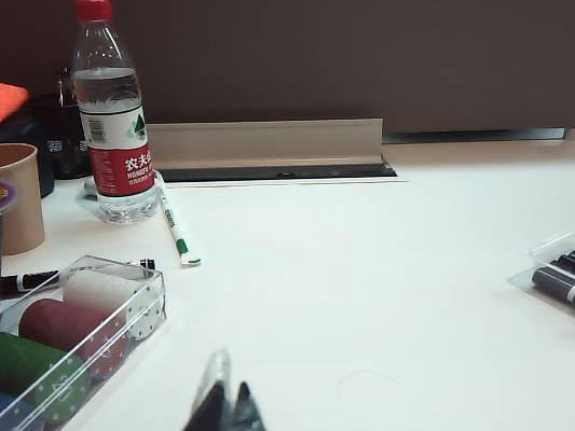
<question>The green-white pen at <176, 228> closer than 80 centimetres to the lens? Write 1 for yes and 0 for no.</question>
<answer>1</answer>
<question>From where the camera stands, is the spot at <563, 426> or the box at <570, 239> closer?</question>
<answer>The spot at <563, 426>.</answer>
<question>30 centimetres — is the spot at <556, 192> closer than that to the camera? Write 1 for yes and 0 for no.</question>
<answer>0</answer>
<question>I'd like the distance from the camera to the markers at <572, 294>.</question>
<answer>39.3 centimetres.</answer>
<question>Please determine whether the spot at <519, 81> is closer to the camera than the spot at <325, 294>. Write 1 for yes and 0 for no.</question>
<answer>0</answer>
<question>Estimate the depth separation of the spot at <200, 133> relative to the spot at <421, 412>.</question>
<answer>39.0 centimetres.</answer>
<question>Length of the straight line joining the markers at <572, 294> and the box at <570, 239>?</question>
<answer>11.3 centimetres.</answer>
